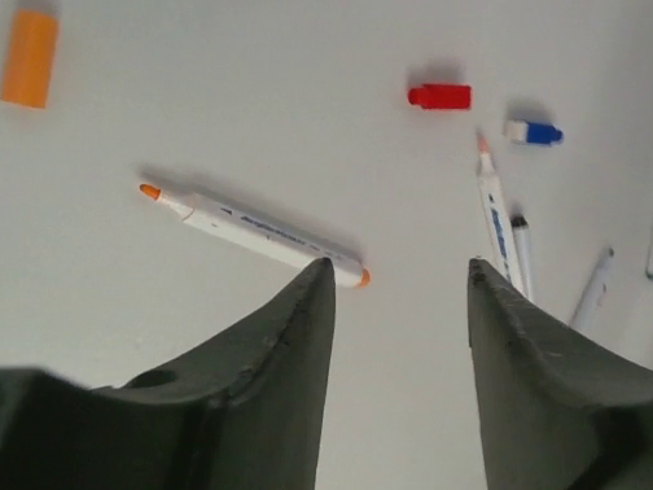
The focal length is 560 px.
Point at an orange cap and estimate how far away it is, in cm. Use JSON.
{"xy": [26, 71], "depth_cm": 18.2}
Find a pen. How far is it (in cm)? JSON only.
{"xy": [232, 224], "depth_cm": 23.4}
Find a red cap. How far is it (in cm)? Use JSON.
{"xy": [435, 95], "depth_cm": 27.5}
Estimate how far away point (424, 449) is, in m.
0.328
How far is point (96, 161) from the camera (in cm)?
20.4
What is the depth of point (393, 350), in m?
0.300
